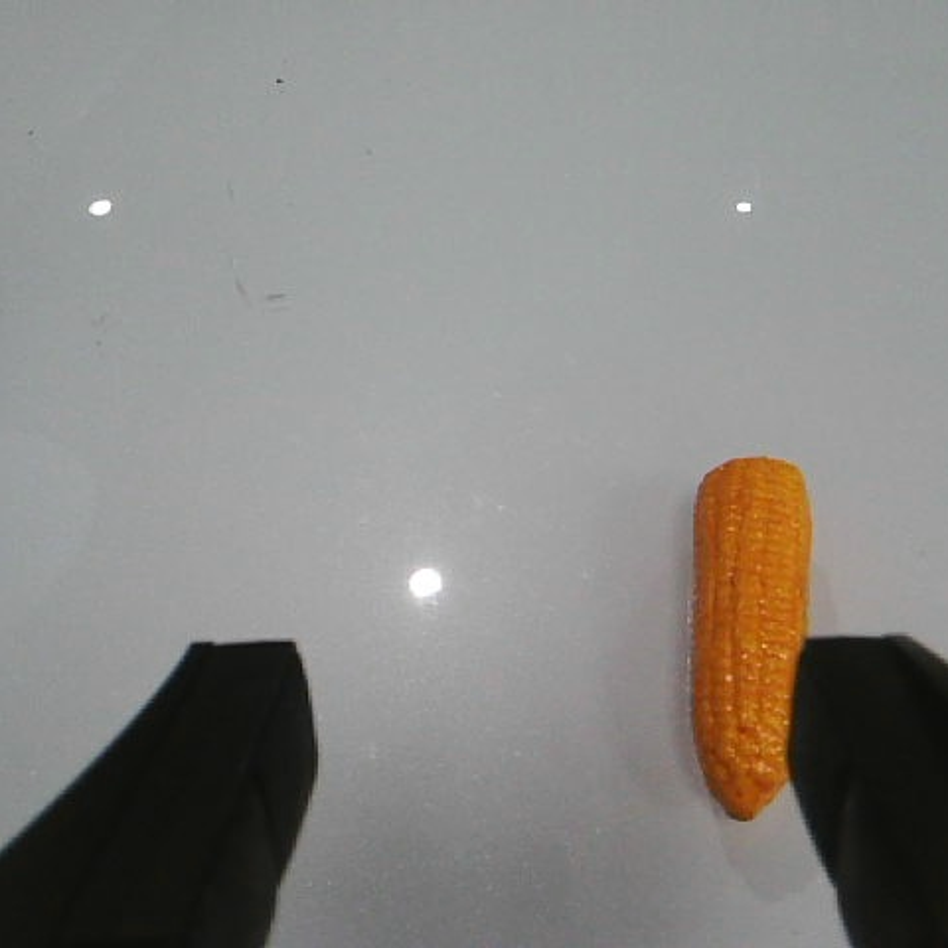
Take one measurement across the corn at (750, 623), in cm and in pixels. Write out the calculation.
Actual span: about 13.1 cm
Edge pixels: (747, 818), (754, 459)
Span in the image = sqrt((754 - 747)^2 + (818 - 459)^2) = 359 px
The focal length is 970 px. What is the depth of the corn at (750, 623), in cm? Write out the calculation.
Depth = focal length * actual span / span in the image = 970 * 13.1 / 359 = 35.4 cm
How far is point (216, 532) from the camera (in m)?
0.421
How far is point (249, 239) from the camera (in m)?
0.549
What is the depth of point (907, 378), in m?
0.451
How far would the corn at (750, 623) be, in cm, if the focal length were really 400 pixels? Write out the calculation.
Depth = focal length * actual span / span in the image = 400 * 13.1 / 359 = 14.6 cm
